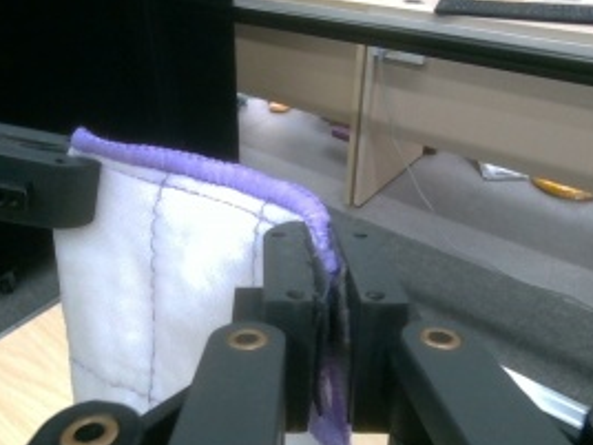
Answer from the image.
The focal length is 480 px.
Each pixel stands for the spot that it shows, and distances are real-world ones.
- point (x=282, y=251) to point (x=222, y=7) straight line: 1.25 m
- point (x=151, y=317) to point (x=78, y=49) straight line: 1.30 m
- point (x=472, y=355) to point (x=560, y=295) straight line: 1.63 m
